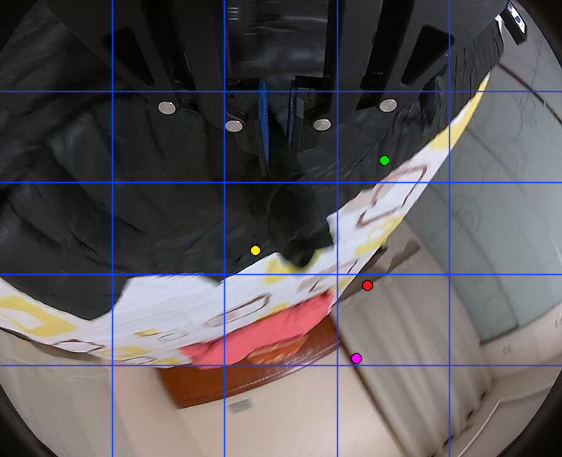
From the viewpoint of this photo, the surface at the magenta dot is 49.7 in away.
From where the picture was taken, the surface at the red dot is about 64.4 in away.
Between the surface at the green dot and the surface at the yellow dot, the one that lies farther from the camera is the surface at the yellow dot.
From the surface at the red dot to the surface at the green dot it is 62.4 in.
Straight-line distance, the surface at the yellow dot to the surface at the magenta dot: 56.7 in.
